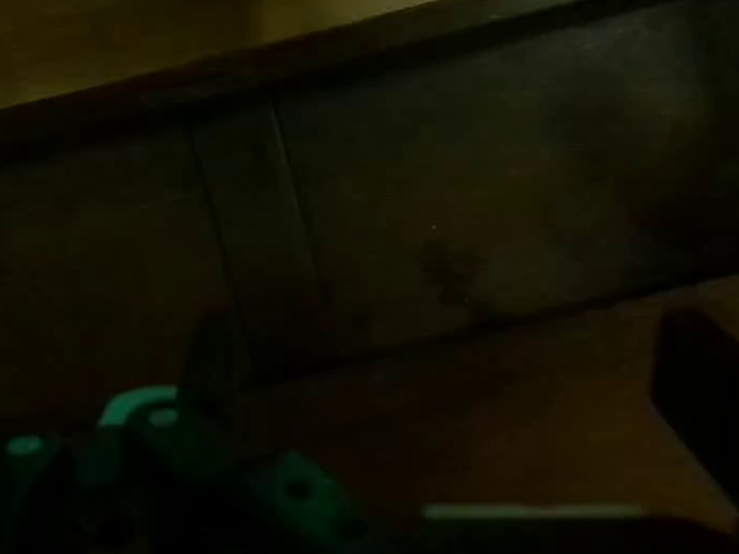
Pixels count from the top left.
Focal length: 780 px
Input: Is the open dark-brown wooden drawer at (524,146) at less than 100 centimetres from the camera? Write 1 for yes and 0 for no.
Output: 1
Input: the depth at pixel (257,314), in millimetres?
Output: 625
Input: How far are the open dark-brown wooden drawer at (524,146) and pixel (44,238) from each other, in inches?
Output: 15.1
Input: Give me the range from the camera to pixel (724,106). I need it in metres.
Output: 0.642
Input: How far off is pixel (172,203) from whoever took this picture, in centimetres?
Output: 59.1
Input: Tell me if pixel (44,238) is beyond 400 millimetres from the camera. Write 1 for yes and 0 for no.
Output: 1
